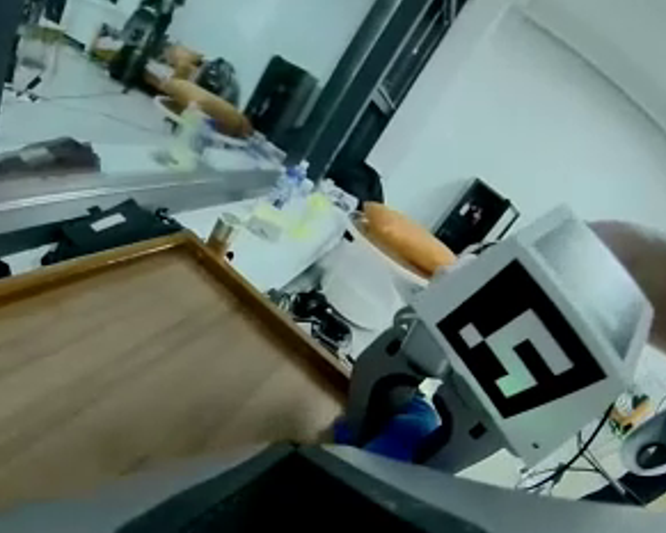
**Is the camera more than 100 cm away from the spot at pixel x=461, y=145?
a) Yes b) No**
a)

